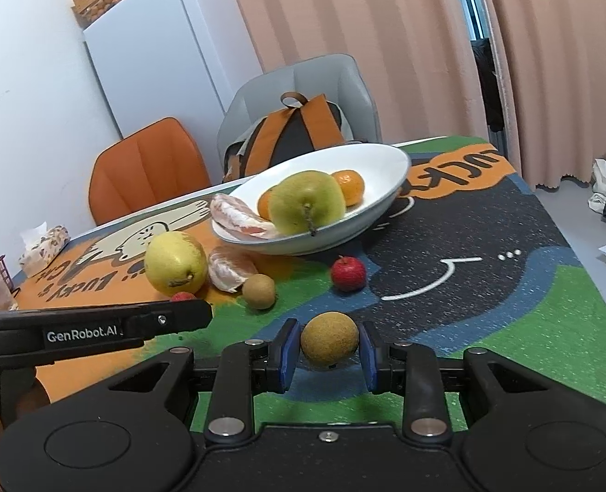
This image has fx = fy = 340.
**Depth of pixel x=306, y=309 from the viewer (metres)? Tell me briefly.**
Close to 0.243 metres.

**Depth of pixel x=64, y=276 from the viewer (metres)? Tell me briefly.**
Close to 0.524 metres.

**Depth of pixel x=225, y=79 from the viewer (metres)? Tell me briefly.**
Close to 1.070 metres.

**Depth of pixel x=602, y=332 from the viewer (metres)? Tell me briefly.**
Close to 0.130 metres.

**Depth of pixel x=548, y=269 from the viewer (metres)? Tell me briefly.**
Close to 0.184 metres.

